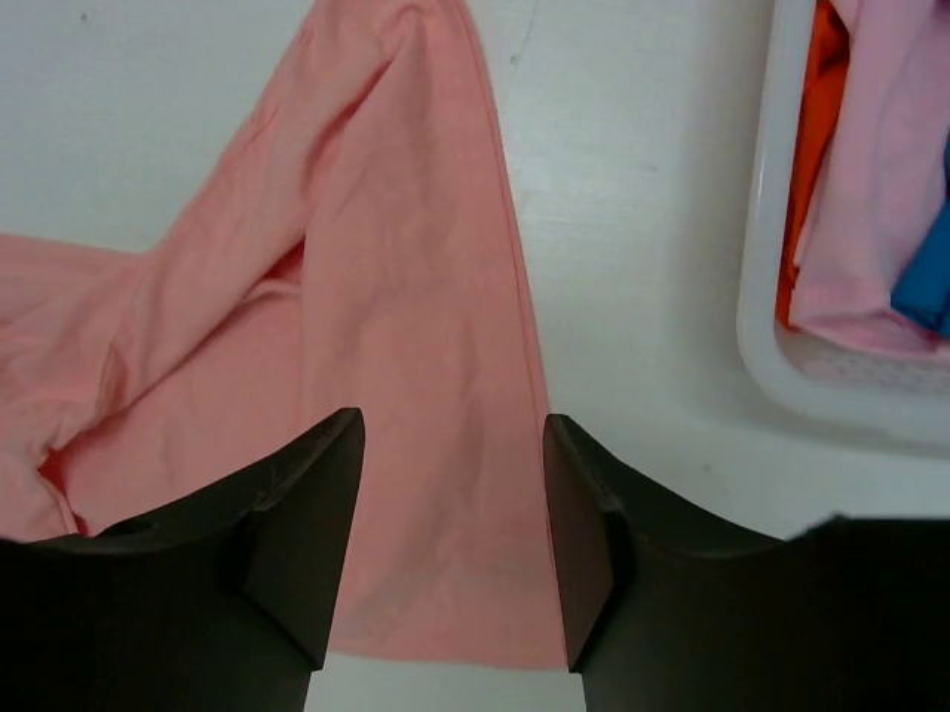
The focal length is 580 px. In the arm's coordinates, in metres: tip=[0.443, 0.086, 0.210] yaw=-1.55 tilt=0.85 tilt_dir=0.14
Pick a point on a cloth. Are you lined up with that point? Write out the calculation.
Cloth: at (879, 193)
Spot straight below the gripper: (509, 378)
Offset right in the image ≈ 0.163 m
Offset up in the image ≈ 0.087 m
Image right, in the arm's axes = (cos(yaw), sin(yaw)) = (cos(-1.55), sin(-1.55)) = (0.021, -1.000)
Image up, in the arm's axes = (-sin(yaw), cos(yaw)) = (1.000, 0.021)
Move = offset right × image right + offset up × image up = 0.163 × (0.021, -1.000) + 0.087 × (1.000, 0.021) = (0.090, -0.161) m
Goal = tip + move = (0.443, 0.086) + (0.090, -0.161) = (0.533, -0.075) m
Length of the move = √(0.090² + (-0.161)²) = 0.184 m
Lined up (within 0.02 m)? 0.184 ≥ 0.02, so no
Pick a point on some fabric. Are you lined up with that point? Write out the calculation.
Fabric: at (342, 267)
Spot straight below the gripper: (509, 378)
Offset right in the image ≈ -0.100 m
Offset up in the image ≈ 0.065 m
Image right, in the arm's axes = (cos(yaw), sin(yaw)) = (cos(-1.55), sin(-1.55)) = (0.021, -1.000)
Image up, in the arm's axes = (-sin(yaw), cos(yaw)) = (1.000, 0.021)
Move = offset right × image right + offset up × image up = -0.100 × (0.021, -1.000) + 0.065 × (1.000, 0.021) = (0.063, 0.101) m
Goal = tip + move = (0.443, 0.086) + (0.063, 0.101) = (0.506, 0.187) m
Length of the move = √(0.063² + 0.101²) = 0.119 m
Lined up (within 0.02 m)? 0.119 ≥ 0.02, so no
